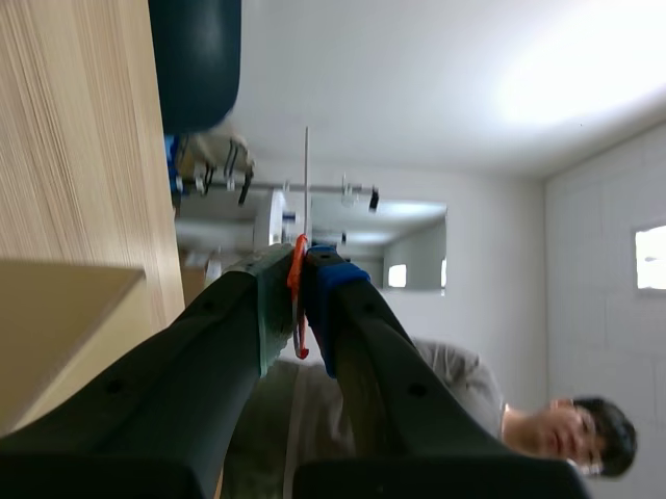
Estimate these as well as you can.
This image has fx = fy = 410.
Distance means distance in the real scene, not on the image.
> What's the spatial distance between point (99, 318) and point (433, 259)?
approx 2.62 metres
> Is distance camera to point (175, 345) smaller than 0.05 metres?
no
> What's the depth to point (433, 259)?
Point (433, 259) sits about 2.67 metres away.
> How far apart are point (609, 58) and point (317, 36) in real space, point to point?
I get 1.01 metres.
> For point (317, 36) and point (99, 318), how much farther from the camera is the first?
Close to 1.20 metres.
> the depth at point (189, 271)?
Point (189, 271) sits about 2.11 metres away.
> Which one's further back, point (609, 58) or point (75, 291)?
I think point (609, 58).
